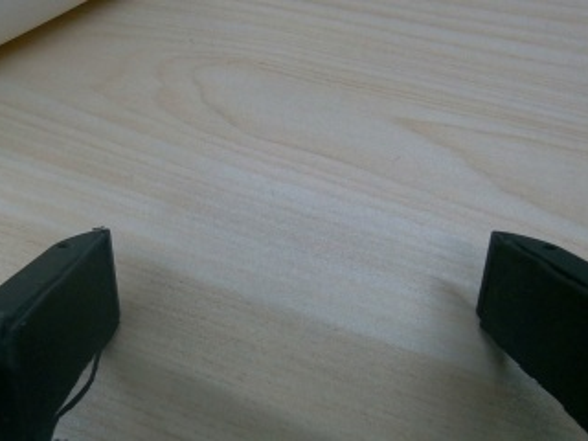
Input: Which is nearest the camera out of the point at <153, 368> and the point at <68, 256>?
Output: The point at <68, 256>.
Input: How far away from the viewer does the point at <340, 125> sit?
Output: 5.0 inches.
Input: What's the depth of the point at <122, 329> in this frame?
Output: 3.6 inches.
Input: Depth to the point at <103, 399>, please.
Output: 3.3 inches.
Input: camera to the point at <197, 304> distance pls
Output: 3.8 inches.
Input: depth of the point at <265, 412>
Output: 3.4 inches.
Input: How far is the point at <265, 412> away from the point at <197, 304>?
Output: 1.2 inches.
